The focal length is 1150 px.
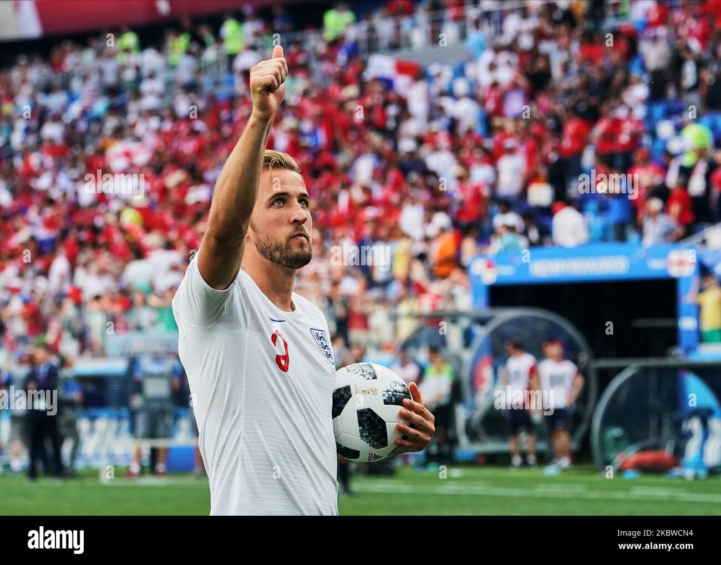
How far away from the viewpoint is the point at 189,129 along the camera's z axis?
21.8m

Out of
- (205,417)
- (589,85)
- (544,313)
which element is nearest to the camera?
(205,417)

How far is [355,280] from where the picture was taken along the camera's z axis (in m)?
15.7

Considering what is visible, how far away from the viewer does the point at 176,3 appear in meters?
25.4

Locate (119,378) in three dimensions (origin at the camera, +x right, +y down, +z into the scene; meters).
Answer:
(-3.03, 1.21, 14.45)

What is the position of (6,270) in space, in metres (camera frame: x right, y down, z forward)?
(-5.90, -0.20, 19.12)

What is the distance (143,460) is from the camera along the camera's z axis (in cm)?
1454

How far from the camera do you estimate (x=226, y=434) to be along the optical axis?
3.36 m

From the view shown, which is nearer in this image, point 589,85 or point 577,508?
point 577,508

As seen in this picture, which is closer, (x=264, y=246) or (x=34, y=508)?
(x=264, y=246)

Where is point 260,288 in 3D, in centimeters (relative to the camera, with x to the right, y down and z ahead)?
(-31, 2, 357)

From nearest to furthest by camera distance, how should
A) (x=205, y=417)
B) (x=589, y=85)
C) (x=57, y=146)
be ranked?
(x=205, y=417), (x=589, y=85), (x=57, y=146)

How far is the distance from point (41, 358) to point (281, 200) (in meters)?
11.2

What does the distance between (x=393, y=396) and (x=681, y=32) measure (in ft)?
45.8

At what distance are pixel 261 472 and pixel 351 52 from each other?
18.5m

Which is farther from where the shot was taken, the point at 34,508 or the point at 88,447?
the point at 88,447

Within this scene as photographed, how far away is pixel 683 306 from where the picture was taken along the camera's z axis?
12820 millimetres

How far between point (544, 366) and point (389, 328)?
7.54 feet

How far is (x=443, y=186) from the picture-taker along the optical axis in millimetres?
16906

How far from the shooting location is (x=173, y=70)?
78.3 ft

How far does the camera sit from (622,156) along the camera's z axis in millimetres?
15305

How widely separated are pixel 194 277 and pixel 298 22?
21.1 meters

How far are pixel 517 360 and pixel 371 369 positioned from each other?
9.40m
